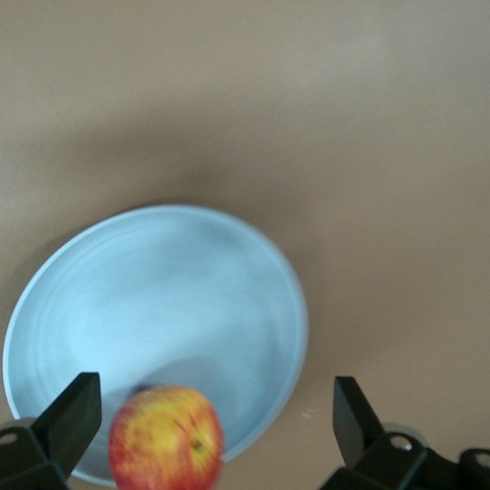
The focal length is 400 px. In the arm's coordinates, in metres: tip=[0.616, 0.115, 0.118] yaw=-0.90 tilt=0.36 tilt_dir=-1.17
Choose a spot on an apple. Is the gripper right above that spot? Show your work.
Apple: at (166, 441)
Spot straight below the gripper: (169, 310)
Error right in the image ≈ -0.013 m
Error up in the image ≈ -0.068 m
Image right, in the arm's axes = (cos(yaw), sin(yaw)) = (cos(-0.90), sin(-0.90)) = (0.622, -0.783)
Image up, in the arm's axes = (-sin(yaw), cos(yaw)) = (0.783, 0.622)
Move = error right × image right + error up × image up = -0.013 × (0.622, -0.783) + (-0.068) × (0.783, 0.622) = (-0.061, -0.032) m
New position = tip + move = (0.616, 0.115) + (-0.061, -0.032) = (0.555, 0.083) m
Length of the move = √((-0.061)² + (-0.032)²) = 0.069 m
Lined up (within 0.02 m)? 0.069 ≥ 0.02, so no
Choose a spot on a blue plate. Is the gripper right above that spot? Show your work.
Blue plate: at (158, 296)
Spot straight below the gripper: (169, 310)
Error right in the image ≈ -0.007 m
Error up in the image ≈ 0.011 m
Image right, in the arm's axes = (cos(yaw), sin(yaw)) = (cos(-0.90), sin(-0.90)) = (0.622, -0.783)
Image up, in the arm's axes = (-sin(yaw), cos(yaw)) = (0.783, 0.622)
Move = error right × image right + error up × image up = -0.007 × (0.622, -0.783) + 0.011 × (0.783, 0.622) = (0.004, 0.012) m
New position = tip + move = (0.616, 0.115) + (0.004, 0.012) = (0.620, 0.127) m
Length of the move = √(0.004² + 0.012²) = 0.013 m
Lined up (within 0.02 m)? 0.013 < 0.02, so yes
